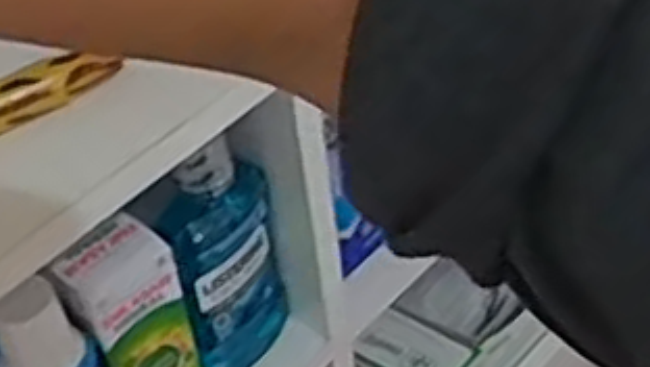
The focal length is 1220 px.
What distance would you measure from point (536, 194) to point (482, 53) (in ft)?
0.096

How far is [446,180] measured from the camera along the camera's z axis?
0.794 feet

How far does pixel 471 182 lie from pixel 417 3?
0.037 m

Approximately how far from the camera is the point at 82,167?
53.8cm

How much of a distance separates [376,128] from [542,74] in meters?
0.036

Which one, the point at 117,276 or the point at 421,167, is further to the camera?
the point at 117,276

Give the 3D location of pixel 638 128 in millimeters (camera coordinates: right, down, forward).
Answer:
(59, -10, 226)

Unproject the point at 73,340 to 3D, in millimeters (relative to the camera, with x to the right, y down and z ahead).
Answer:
(-126, 79, 615)

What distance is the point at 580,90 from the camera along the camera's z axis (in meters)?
0.229

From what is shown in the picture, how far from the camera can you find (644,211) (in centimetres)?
22.9

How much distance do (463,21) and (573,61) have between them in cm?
2.2

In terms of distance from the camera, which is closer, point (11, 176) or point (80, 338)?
point (11, 176)

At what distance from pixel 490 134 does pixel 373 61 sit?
0.088 feet

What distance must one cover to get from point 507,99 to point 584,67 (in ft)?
0.051

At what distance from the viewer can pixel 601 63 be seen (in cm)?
23.0

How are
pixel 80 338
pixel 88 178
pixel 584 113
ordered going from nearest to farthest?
1. pixel 584 113
2. pixel 88 178
3. pixel 80 338

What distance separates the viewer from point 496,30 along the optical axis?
23.1cm

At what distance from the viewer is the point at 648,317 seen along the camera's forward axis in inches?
9.44

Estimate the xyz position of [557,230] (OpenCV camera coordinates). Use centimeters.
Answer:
(4.5, 0.9, 23.7)

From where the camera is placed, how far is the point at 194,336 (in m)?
0.682

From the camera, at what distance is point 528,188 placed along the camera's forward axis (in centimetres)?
23.5

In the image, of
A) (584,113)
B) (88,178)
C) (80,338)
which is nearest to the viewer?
(584,113)

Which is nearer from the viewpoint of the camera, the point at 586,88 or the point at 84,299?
the point at 586,88
